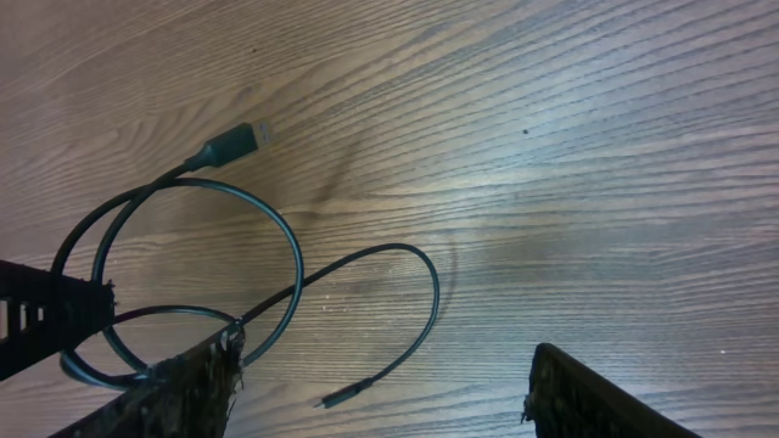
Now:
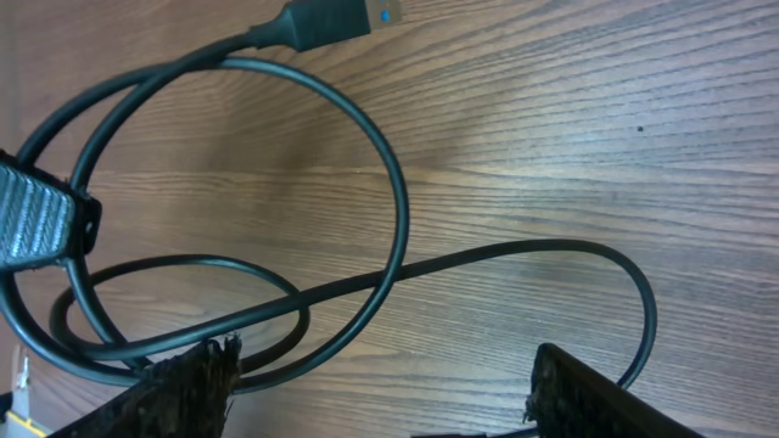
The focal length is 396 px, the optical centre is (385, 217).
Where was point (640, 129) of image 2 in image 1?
[525, 132]
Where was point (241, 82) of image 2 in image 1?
[152, 143]
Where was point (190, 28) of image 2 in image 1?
[91, 97]
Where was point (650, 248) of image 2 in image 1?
[556, 238]
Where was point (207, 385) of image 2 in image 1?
on the gripper
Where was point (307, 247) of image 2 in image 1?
[244, 297]
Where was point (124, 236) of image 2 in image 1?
hidden
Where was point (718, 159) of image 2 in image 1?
[594, 149]
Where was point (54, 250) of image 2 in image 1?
moved
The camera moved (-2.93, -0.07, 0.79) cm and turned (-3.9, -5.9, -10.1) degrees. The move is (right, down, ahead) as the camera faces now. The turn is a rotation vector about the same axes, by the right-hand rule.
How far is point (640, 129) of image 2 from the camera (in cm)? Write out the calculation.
Same point in image 1: (525, 132)
Lens distortion: small
Without the rotation = (525, 132) rotated by (3.9, 5.9, 10.1) degrees = (591, 130)
Shift in x = 591 - 640 = -49 px
Pixels from centre = 591 - 385 = 206 px
Depth = (focal length × move right - pixels from centre × move ahead) / shift = (396 × (-2.93) - 206 × 0.79) / (-49) = (-1160.28 - 162.74) / (-49) = -1323.02 / (-49) = 27.0 cm
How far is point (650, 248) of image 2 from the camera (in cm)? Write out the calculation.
Same point in image 1: (556, 238)
Lens distortion: small
Without the rotation = (556, 238) rotated by (3.9, 5.9, 10.1) degrees = (601, 246)
Shift in x = 601 - 650 = -49 px
Pixels from centre = 601 - 385 = 216 px
Depth = (focal length × move right - pixels from centre × move ahead) / shift = (396 × (-2.93) - 216 × 0.79) / (-49) = (-1160.28 - 170.64) / (-49) = -1330.92 / (-49) = 27.2 cm
